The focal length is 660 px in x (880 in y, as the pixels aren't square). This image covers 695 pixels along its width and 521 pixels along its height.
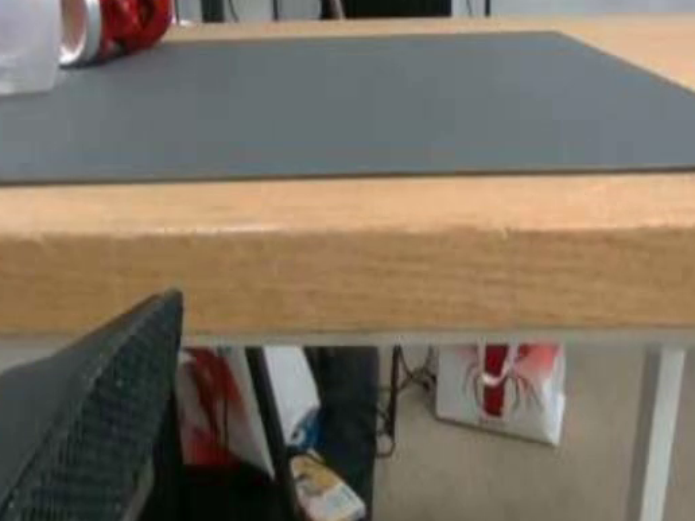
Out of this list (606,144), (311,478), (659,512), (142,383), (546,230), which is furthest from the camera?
(311,478)

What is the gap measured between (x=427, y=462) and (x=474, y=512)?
0.16 metres

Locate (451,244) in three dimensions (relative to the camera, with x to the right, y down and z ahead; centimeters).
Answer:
(2.2, -0.2, 13.4)

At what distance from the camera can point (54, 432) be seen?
77 mm

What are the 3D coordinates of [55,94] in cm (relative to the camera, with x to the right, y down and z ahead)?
(-12.9, -5.5, 30.2)

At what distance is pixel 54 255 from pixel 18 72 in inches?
7.74

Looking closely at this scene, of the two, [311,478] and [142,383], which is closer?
[142,383]

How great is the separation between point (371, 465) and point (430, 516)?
0.451 ft

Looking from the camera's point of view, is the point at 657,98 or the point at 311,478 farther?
the point at 311,478

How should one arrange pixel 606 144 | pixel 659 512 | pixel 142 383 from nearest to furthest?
1. pixel 142 383
2. pixel 606 144
3. pixel 659 512

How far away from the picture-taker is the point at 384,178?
164 mm

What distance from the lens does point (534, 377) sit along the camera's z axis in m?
1.36

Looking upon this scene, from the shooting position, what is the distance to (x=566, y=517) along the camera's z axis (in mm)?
1218

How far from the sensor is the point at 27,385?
0.283ft

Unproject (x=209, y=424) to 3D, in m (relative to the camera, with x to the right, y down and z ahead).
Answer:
(-0.251, 0.229, 1.222)

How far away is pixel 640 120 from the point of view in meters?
0.20

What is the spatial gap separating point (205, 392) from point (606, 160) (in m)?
1.06

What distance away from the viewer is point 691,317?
132 millimetres

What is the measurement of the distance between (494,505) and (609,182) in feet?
3.90

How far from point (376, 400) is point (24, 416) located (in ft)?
4.49

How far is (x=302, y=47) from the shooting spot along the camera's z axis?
17.51 inches

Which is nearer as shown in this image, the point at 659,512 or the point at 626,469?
the point at 659,512

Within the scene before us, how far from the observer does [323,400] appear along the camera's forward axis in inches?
55.81
